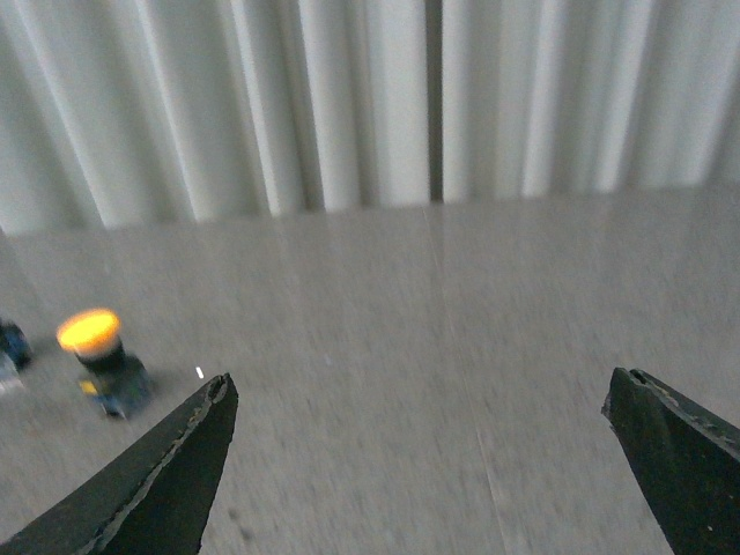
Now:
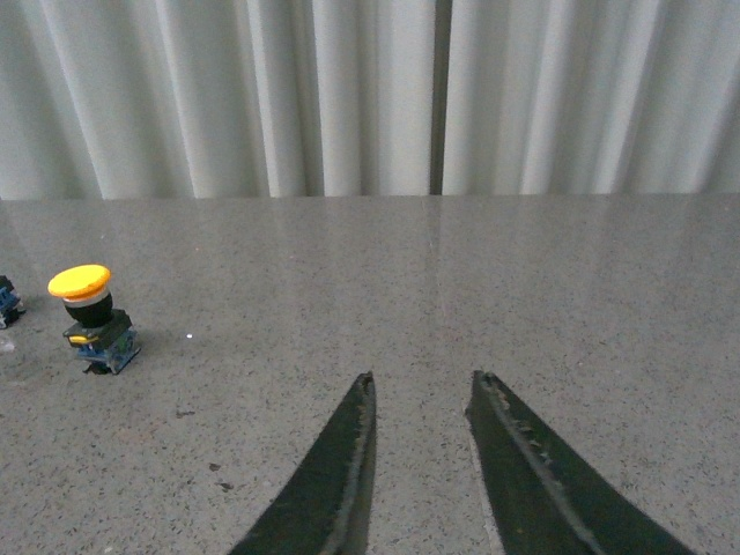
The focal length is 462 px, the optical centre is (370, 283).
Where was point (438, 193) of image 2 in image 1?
[439, 201]
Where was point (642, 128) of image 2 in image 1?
[641, 124]
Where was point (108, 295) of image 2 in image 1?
[118, 345]
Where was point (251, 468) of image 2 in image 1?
[271, 516]
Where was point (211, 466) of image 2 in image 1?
[230, 516]
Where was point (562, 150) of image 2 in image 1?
[562, 151]
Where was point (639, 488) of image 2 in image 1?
hidden
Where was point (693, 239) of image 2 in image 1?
[700, 237]
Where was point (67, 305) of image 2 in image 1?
[79, 358]
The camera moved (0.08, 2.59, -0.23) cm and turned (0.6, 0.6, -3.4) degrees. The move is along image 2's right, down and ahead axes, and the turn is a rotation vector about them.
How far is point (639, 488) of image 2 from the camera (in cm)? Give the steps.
In image 1: hidden, so can't triangulate
Depth ≈ 25.9 cm
